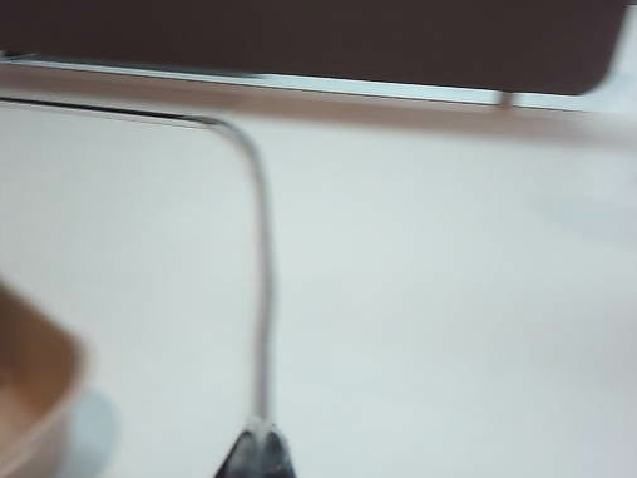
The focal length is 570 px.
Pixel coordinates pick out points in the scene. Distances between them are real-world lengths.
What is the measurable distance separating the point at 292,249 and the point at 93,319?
143 millimetres

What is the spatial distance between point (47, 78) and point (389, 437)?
0.722 m

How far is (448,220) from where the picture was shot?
1.483 feet

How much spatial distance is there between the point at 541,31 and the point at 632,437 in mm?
457

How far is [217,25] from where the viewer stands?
0.694 meters

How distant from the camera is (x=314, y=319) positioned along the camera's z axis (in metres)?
0.350

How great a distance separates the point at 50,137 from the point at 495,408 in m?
0.519

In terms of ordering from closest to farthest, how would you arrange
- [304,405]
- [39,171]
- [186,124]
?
[304,405] < [39,171] < [186,124]

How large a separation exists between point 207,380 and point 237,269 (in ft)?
0.340

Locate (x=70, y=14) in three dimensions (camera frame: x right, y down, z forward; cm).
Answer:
(-32.6, -29.6, 74.1)

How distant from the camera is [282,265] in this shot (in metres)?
0.398

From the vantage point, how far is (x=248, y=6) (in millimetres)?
669

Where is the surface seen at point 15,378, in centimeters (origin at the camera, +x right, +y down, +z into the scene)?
(-15.7, 7.2, 29.6)

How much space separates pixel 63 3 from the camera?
734 mm

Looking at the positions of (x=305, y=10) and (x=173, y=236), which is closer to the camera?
(x=173, y=236)

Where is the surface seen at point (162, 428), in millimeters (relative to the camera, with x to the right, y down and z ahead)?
(-76, 92, 281)

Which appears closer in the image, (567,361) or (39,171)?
(567,361)

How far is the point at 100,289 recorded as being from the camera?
375 millimetres

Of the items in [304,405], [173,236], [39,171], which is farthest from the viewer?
[39,171]

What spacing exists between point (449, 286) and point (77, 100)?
53.8 centimetres

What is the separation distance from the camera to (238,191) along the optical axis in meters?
0.492

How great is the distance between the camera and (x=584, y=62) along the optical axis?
60.7 cm

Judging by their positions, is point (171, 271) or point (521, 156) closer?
point (171, 271)
